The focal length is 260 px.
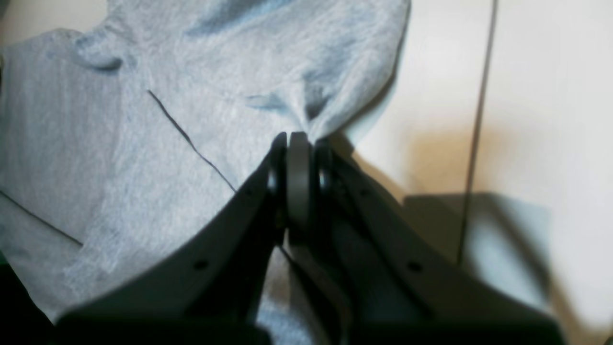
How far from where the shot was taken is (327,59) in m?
0.101

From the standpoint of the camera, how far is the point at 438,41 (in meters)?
0.089

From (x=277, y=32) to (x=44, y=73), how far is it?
260 millimetres

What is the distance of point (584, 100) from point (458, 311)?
0.073m

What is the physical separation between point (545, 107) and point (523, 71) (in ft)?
0.041

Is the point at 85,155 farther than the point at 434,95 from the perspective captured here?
Yes

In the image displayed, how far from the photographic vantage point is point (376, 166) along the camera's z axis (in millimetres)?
102

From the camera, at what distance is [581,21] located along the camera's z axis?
72 millimetres

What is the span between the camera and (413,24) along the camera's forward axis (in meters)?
0.092

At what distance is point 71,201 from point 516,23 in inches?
12.39

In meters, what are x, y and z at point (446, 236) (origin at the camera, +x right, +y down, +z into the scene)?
(0.049, 0.022, 0.092)

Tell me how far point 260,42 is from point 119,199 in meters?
0.152

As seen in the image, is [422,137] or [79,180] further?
[79,180]

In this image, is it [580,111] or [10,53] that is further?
[10,53]

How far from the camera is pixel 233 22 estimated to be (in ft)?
0.429

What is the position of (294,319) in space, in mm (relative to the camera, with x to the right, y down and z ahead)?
(-6, 63, 113)

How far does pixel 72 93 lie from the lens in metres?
0.216

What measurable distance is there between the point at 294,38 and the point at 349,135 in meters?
0.050

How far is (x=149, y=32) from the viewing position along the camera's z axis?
6.44 inches

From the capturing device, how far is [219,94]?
5.42 inches

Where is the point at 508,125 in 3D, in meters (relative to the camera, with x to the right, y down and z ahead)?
(0.062, -0.015, 0.081)
